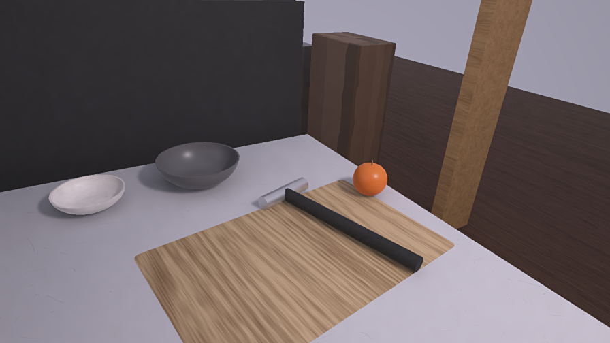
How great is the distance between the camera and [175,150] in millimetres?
813

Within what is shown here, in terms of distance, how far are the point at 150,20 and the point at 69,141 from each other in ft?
0.999

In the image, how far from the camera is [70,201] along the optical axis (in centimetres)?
69.0

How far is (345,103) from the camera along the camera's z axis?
6.560ft

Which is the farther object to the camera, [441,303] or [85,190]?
[85,190]

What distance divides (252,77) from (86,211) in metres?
0.501

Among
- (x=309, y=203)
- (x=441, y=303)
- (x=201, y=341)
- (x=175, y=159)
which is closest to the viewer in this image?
(x=201, y=341)

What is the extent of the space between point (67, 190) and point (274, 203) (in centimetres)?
37.9

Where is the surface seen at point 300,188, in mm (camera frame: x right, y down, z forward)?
(-9, 34, 748)

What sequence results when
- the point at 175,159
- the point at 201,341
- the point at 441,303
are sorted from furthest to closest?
the point at 175,159 → the point at 441,303 → the point at 201,341

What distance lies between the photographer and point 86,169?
2.759 feet

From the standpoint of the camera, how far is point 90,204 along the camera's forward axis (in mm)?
687

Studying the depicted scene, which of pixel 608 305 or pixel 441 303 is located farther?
pixel 608 305

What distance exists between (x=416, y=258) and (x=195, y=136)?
24.30 inches

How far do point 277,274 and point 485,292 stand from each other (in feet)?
0.973

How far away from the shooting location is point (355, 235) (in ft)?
2.041

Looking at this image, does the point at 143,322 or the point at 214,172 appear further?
the point at 214,172

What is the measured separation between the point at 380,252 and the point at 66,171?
26.84 inches

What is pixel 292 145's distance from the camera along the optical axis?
0.975 m

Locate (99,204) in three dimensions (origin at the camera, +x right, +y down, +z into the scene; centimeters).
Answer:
(-34.5, 5.5, 64.1)

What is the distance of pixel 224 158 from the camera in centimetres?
82.9

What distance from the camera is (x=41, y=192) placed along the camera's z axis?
28.49 inches

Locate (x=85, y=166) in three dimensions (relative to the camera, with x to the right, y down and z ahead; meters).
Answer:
(-0.481, -0.011, 0.837)
